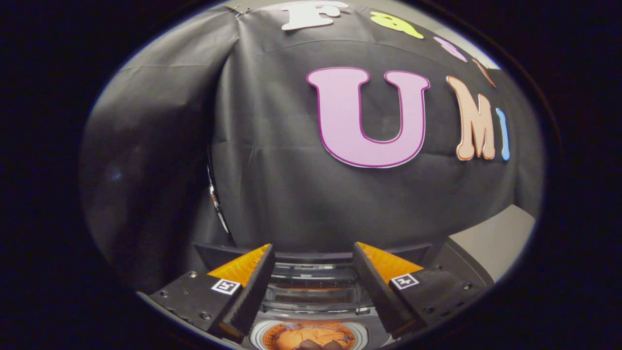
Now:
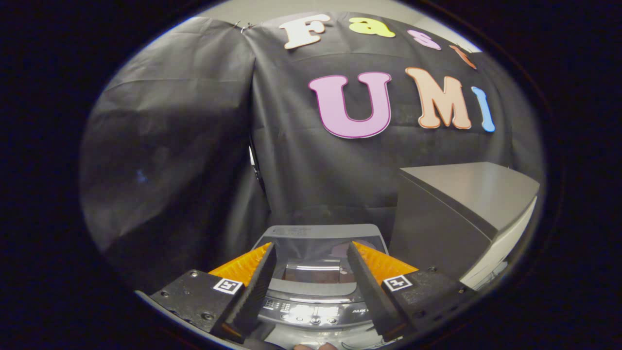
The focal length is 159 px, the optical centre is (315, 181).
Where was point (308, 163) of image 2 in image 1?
[308, 167]
